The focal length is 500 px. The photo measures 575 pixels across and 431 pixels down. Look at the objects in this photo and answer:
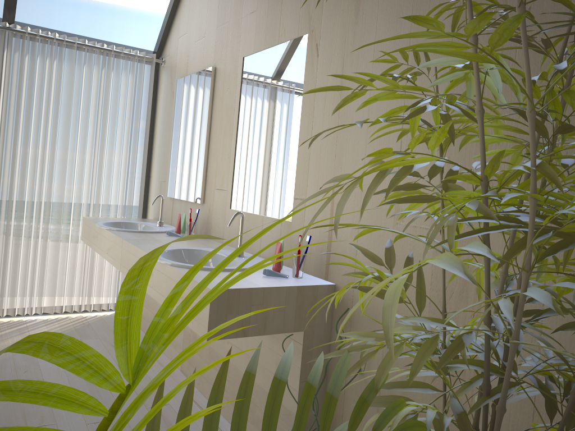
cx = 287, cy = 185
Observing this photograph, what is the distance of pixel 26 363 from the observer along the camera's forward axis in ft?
9.29

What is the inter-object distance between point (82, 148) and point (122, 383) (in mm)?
3862

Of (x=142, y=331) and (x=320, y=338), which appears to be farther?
(x=142, y=331)

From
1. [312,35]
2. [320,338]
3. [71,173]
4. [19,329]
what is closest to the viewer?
[320,338]

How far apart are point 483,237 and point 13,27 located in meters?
3.73

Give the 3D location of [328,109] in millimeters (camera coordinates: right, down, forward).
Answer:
(173, -321, 2085)

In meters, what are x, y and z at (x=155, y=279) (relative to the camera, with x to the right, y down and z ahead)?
(-0.58, 0.41, 2.19)

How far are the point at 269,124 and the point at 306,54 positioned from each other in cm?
42

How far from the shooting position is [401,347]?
62 cm

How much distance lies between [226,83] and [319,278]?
145 cm

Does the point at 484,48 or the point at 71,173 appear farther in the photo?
the point at 71,173

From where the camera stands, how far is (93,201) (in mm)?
3870

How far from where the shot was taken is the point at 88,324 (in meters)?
3.64

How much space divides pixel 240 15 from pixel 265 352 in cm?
187

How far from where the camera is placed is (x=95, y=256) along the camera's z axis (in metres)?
3.83

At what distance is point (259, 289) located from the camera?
178cm

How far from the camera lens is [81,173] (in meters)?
3.78

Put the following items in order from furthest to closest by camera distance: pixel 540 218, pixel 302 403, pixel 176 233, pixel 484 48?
pixel 176 233 → pixel 484 48 → pixel 540 218 → pixel 302 403

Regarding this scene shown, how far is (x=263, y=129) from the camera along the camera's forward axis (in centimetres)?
256

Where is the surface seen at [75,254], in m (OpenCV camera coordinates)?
(-1.61, 0.52, 3.77)

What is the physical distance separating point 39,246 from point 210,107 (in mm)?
1721

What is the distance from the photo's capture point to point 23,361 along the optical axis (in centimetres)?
287
